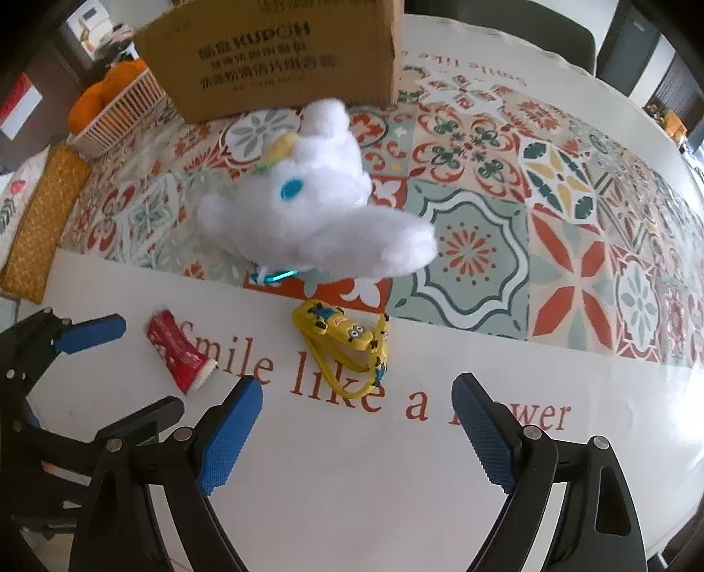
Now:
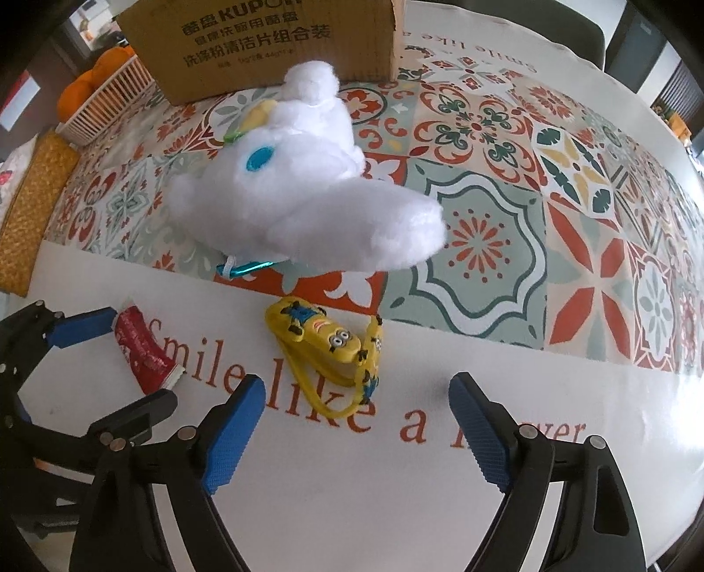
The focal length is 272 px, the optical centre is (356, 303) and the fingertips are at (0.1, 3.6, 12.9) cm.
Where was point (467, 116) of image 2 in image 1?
[459, 136]
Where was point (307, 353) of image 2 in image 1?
[328, 345]
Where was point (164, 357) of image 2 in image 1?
[199, 354]
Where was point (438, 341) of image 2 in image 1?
[435, 334]
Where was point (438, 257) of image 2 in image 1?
[434, 264]
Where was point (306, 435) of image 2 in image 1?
[325, 417]
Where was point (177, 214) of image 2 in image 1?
[207, 229]
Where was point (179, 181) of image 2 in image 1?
[208, 200]
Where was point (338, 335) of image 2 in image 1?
[354, 329]
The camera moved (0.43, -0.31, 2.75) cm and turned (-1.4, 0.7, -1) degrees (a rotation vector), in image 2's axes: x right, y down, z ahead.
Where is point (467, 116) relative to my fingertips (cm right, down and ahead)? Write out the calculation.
Match in image 1: (459, 136)
Lens distortion: too large to triangulate
Depth by eye ≈ 15.7 cm
Right of the camera ≈ 8.4 cm
Down from the camera ≈ -14.1 cm
From the fingertips = (right, down, depth) - fingertips = (8.4, -14.1, 15.7) - (0.1, 3.6, 12.9) = (8.3, -17.7, 2.8) cm
Would the fingertips close on that exact spot? no
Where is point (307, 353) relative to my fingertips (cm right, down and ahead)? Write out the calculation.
Match in image 1: (328, 345)
Lens distortion: small
Corrected for the turn = (328, 345) rotated by (1.4, -0.7, 1) degrees = (324, 338)
Disparity in x = 324 - 307 = 17 px
Pixels from centre = 324 - 356 = -32 px
Depth = (focal length × move right - pixels from centre × move ahead) / disparity = (272 × 0.43 - (-32) × 2.75) / 17 = (116.96 - (-88)) / 17 = 204.96 / 17 = 12.1 cm
Right of the camera = (x - centre x) × depth / focal length = (307 - 356) × 12.1 / 272 = -2.2 cm
Down from the camera = (y - centre y) × depth / focal length = (353 - 303) × 12.1 / 272 = 2.2 cm
From the fingertips = (right, down, depth) - fingertips = (-2.2, 2.2, 12.1) - (0.1, 3.6, 12.9) = (-2.3, -1.4, -0.8) cm
Would the fingertips close on that exact spot? maybe
